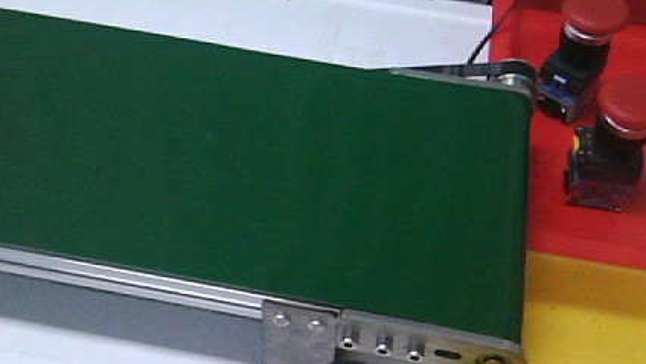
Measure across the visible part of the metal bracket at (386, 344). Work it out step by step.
True size ≈ 11.4 cm
Edges: (265, 337), (525, 353)
Apparent size = √((525 - 265)² + (353 - 337)²) = 260 px
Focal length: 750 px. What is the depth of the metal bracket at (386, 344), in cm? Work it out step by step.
Distance from the camera = focal length × true size / apparent size = 750 × 11.4 / 260 = 32.9 cm
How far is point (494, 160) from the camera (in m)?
0.370
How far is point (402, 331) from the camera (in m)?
0.315
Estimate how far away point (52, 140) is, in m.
0.368
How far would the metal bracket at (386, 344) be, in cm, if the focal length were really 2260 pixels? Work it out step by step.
Distance from the camera = focal length × true size / apparent size = 2260 × 11.4 / 260 = 99.1 cm
